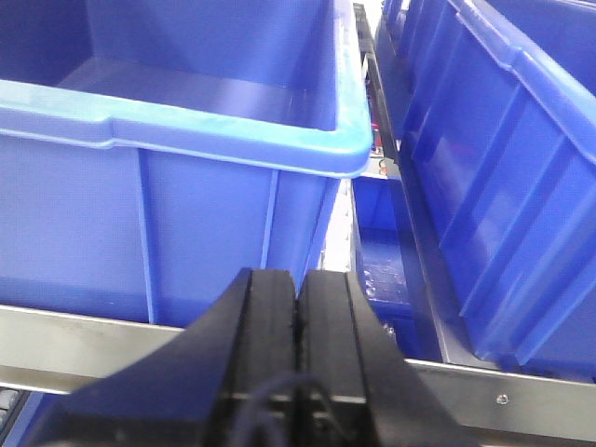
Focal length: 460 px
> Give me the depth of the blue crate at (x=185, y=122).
20.6 cm
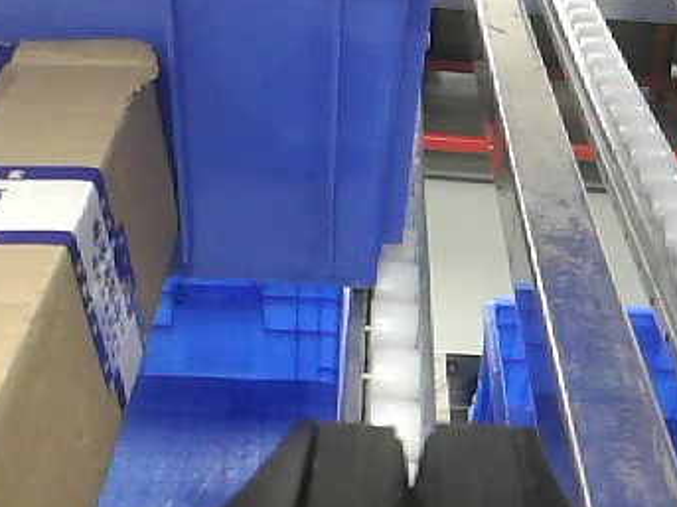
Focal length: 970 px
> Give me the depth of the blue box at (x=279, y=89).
40.1 cm
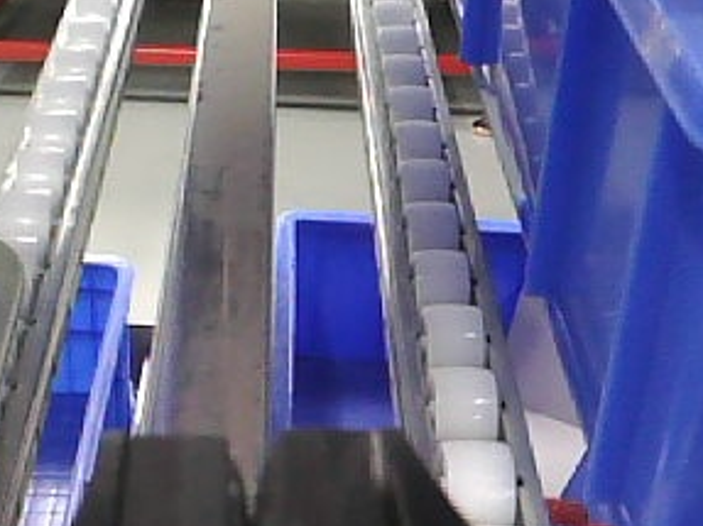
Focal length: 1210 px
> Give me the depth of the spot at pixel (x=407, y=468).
10.6 cm
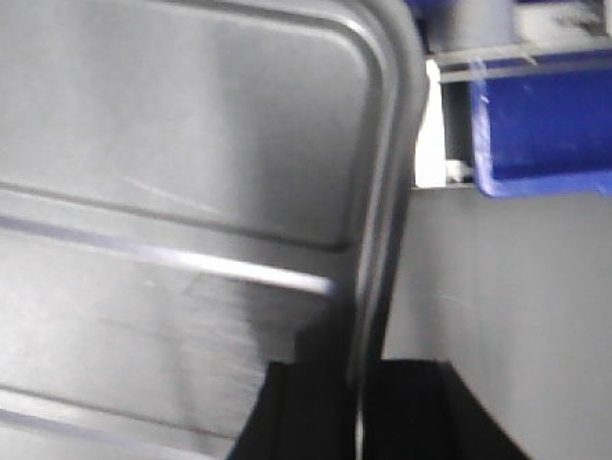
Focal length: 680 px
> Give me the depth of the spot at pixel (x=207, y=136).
12.3 cm
